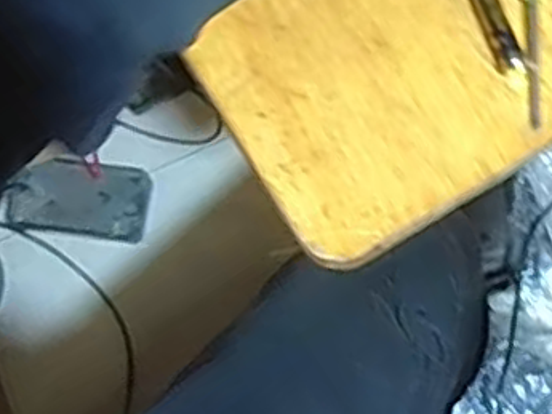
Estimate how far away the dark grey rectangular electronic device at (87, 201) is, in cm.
104.4
